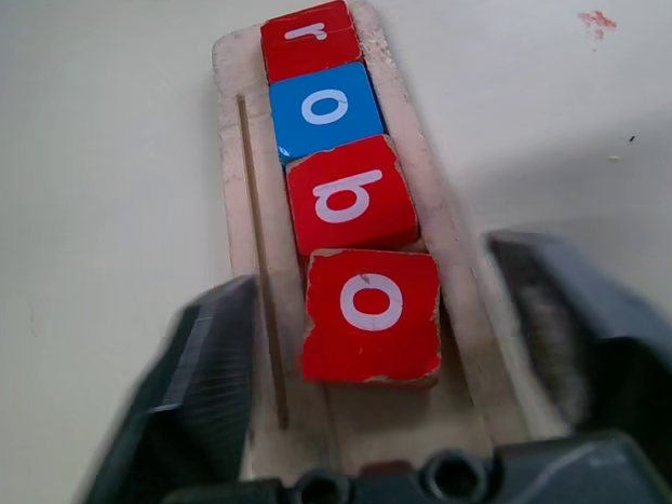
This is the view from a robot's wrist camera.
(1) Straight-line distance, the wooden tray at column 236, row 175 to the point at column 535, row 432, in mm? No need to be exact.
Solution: 98mm or so.
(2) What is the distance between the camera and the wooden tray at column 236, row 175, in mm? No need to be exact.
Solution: Approximately 121mm.
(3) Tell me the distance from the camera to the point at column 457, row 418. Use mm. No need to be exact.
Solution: Approximately 91mm.
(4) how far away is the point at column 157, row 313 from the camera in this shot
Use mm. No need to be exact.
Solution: The camera is 109mm from the point at column 157, row 313.
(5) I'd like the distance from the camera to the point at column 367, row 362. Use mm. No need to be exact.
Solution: About 87mm from the camera.
